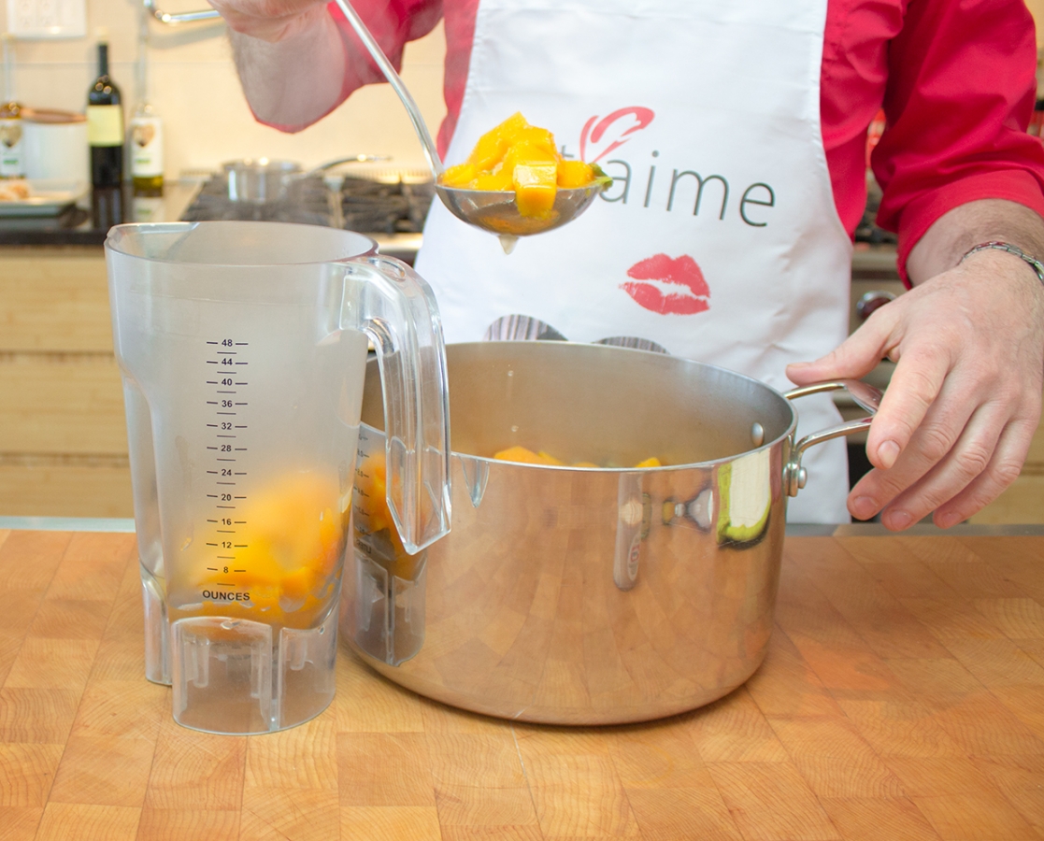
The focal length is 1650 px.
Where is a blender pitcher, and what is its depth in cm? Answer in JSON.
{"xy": [264, 447], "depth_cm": 93.7}
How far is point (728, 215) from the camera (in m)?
1.423
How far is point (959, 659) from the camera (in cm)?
110.2
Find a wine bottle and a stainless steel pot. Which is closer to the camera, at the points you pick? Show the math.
Wine bottle: pixel (105, 125), depth ~ 243.8 cm
Stainless steel pot: pixel (587, 537), depth ~ 95.4 cm
Comparison: 95.4 < 243.8
Closer: stainless steel pot
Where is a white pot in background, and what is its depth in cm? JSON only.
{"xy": [54, 145], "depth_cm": 252.4}
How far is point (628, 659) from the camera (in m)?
0.982
